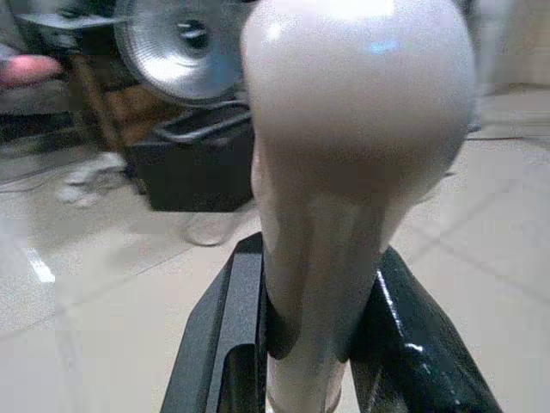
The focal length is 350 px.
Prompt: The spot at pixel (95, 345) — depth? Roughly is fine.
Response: Close to 89 cm.

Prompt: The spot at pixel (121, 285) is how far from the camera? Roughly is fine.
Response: 103 cm or so.

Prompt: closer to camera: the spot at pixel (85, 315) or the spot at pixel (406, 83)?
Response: The spot at pixel (406, 83) is nearer.

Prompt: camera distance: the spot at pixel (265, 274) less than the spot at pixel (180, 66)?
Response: yes

